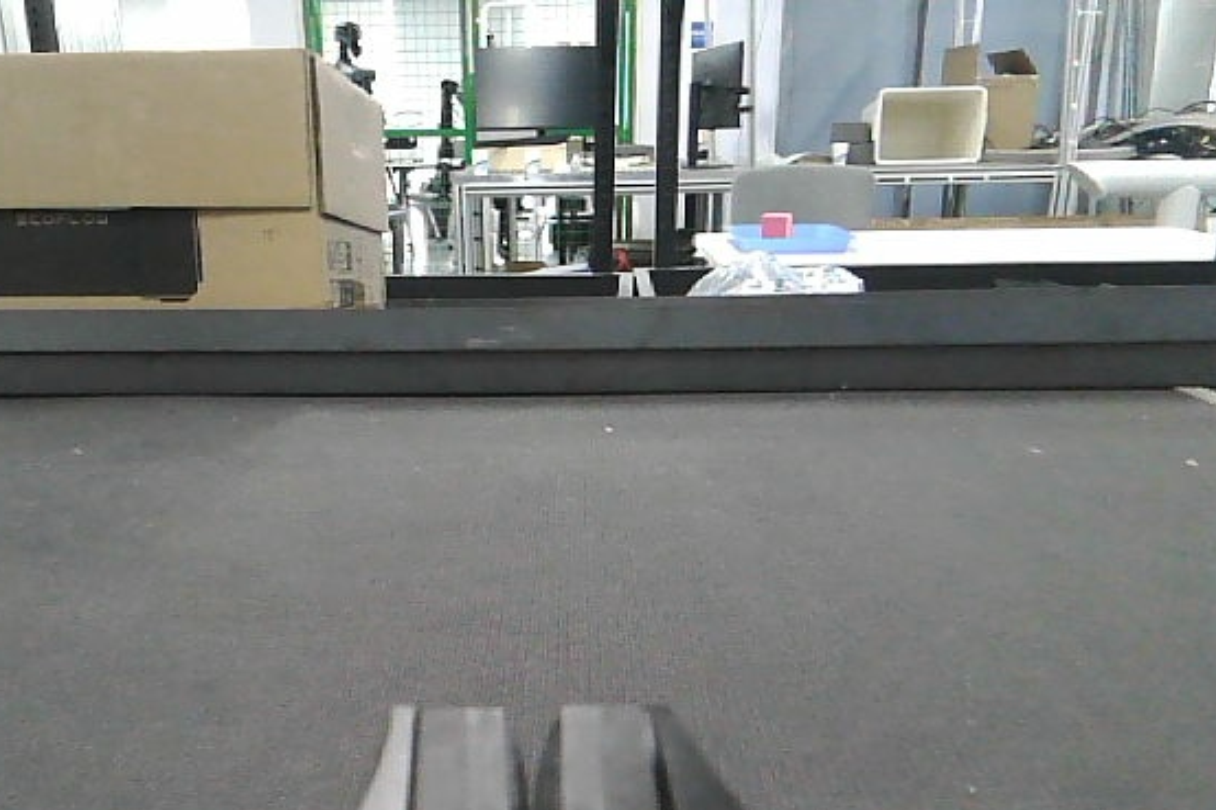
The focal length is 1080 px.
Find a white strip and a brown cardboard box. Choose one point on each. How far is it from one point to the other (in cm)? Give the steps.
White strip: pixel (1212, 396), depth ≈ 87.3 cm
Brown cardboard box: pixel (132, 176), depth ≈ 93.1 cm
Gap in the image plane ≈ 90.3 cm
Depth gap = 93.1 - 87.3 = 5.8 cm
Total distance = √(gap in the image plane² + depth gap²) = √(90.3² + 5.8²) = 90.5 cm
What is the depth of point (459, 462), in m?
0.773
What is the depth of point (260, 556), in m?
0.618
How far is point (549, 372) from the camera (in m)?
0.932
